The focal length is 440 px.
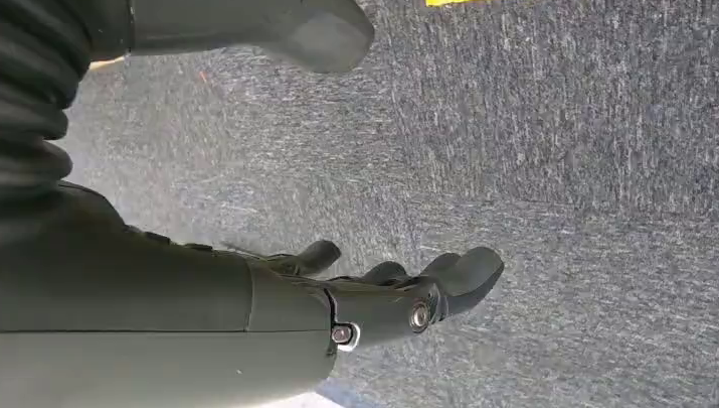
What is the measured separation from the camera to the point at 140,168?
1.49m

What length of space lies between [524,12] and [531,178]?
22.9cm

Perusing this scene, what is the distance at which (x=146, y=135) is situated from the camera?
134.8cm

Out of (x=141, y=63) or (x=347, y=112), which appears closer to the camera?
(x=347, y=112)

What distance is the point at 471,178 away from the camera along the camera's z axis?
696 millimetres

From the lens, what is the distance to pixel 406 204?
808 mm

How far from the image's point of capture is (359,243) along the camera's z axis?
0.94m

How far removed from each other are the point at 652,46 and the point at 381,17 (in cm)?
37.2

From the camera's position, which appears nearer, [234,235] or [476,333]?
[476,333]

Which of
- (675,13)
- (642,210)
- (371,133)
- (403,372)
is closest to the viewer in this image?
(675,13)

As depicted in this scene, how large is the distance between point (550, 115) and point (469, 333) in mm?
474

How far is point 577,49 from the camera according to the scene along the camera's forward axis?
0.52 metres

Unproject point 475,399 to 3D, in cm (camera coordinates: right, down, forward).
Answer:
(25.2, 42.4, 93.0)

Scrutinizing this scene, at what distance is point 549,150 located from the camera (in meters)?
0.59

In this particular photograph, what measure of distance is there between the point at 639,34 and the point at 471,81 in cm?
21.6

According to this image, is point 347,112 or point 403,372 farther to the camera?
point 403,372

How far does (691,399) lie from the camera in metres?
0.63

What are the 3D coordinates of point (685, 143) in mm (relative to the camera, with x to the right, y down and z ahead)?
(383, -71, 489)

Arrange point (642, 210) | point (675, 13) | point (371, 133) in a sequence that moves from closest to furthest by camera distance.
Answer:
point (675, 13), point (642, 210), point (371, 133)

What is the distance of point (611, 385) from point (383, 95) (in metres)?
0.62

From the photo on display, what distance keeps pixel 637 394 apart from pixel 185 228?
131.5 cm

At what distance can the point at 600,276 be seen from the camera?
2.071ft

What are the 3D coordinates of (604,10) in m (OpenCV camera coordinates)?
(0.281, -0.222, 0.481)
